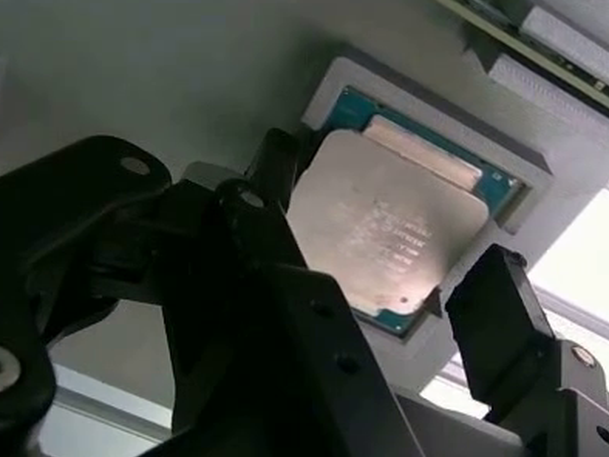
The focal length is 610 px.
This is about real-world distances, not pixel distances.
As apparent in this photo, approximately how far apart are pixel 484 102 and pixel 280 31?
0.163ft

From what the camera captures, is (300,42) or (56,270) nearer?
(56,270)

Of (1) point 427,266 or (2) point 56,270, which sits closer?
(2) point 56,270

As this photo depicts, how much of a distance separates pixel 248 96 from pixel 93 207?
6.4 cm

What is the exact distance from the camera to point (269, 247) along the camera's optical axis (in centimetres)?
9.9

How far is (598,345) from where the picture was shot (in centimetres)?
18.3

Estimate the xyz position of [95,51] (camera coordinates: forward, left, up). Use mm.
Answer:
(146, 48, 41)

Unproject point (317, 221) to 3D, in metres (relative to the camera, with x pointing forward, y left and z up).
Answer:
(0.145, -0.003, 0.002)

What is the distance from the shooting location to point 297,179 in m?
0.142

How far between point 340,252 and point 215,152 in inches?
1.59

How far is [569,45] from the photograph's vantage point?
4.38 inches

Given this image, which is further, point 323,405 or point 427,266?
point 427,266

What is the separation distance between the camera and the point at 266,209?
0.363ft

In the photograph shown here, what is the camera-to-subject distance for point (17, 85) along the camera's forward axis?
0.501ft

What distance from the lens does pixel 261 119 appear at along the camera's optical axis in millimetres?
150

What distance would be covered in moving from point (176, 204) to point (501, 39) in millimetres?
65

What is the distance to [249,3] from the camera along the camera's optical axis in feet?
0.449
